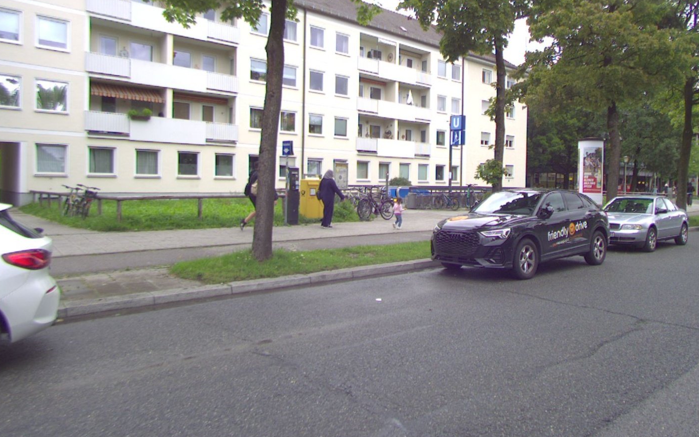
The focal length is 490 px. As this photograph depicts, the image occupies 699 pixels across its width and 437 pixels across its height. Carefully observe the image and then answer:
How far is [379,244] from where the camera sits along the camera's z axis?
1139cm

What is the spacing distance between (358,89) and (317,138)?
9991 millimetres

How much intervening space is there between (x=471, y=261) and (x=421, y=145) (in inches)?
1301

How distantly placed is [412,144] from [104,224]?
30146mm

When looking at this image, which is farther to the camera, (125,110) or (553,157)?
(553,157)

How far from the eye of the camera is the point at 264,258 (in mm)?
8638

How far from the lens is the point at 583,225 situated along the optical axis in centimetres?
944

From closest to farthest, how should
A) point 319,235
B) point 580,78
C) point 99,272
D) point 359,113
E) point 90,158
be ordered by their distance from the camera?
point 99,272 → point 319,235 → point 580,78 → point 90,158 → point 359,113

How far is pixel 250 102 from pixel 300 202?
1678 cm

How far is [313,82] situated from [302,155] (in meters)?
8.90

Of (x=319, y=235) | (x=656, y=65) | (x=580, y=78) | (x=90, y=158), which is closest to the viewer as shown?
(x=319, y=235)

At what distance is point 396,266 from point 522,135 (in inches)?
1773

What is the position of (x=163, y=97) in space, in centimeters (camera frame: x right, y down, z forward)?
(-1029, -645, 2766)

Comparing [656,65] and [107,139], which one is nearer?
[656,65]

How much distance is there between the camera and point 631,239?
39.0ft

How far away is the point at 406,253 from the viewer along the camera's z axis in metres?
10.3

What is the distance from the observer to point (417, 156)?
40450 mm

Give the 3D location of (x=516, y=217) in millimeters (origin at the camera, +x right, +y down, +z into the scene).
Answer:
(2881, -19, 8391)

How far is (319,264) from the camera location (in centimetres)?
877

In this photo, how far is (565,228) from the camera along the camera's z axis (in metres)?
9.10

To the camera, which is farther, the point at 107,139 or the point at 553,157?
the point at 553,157

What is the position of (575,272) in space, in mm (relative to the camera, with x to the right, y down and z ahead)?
(4141, 951, 8904)

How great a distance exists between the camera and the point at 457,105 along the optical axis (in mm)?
43908
